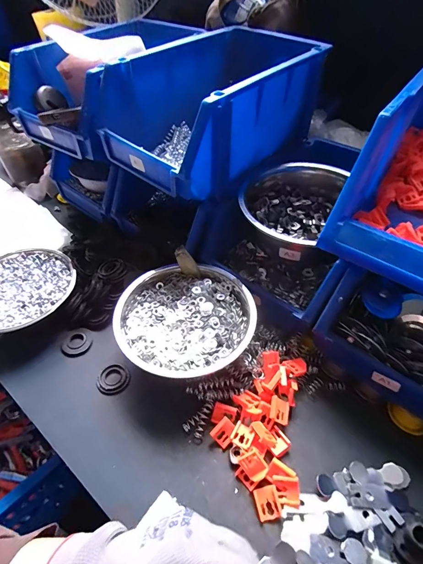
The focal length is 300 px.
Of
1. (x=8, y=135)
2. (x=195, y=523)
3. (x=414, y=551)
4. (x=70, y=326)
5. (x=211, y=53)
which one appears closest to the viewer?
(x=195, y=523)

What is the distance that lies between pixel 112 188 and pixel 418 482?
618 mm

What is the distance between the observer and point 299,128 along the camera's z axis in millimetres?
561

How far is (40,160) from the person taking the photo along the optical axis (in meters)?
0.786

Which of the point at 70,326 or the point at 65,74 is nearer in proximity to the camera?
the point at 70,326

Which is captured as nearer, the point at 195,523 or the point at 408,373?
the point at 195,523

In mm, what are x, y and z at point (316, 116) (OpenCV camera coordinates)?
(208, -328, 602)

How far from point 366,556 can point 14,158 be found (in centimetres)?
98.9

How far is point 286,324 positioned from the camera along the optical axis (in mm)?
460

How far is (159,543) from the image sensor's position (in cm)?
20.7

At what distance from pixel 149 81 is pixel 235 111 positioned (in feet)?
0.641

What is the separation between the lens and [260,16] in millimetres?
551

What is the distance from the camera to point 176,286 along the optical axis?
467 millimetres

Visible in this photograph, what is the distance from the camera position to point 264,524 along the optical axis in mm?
319

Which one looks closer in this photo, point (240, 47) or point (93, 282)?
point (93, 282)

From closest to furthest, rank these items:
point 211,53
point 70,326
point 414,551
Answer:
point 414,551 → point 70,326 → point 211,53

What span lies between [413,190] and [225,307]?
309 millimetres

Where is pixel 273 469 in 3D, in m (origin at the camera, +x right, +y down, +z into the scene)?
(0.069, 0.210, 0.342)

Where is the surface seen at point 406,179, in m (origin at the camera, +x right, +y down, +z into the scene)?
(0.292, -0.153, 0.455)

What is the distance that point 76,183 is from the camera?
2.241 ft

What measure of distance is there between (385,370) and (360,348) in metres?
0.037

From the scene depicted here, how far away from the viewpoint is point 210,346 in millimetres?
389
